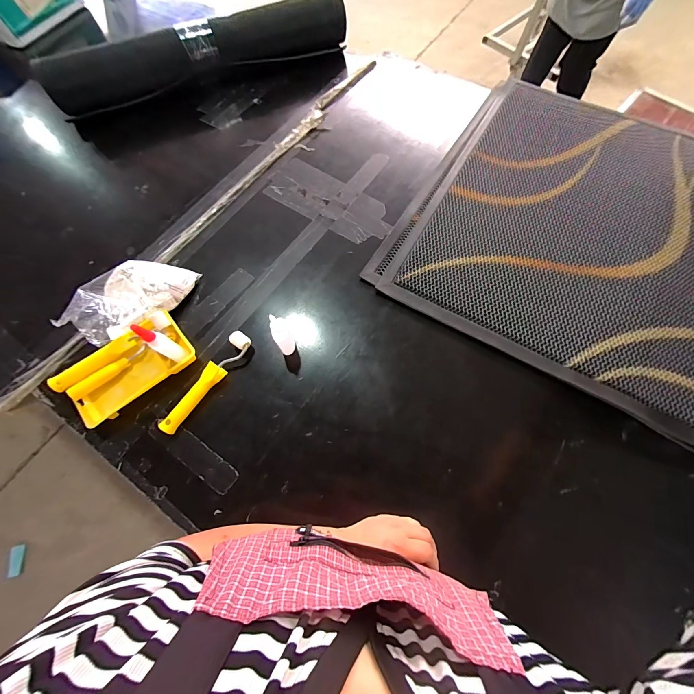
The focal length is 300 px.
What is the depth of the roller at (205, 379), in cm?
51.5
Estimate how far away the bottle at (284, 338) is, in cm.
50.0
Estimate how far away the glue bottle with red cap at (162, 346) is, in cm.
48.6
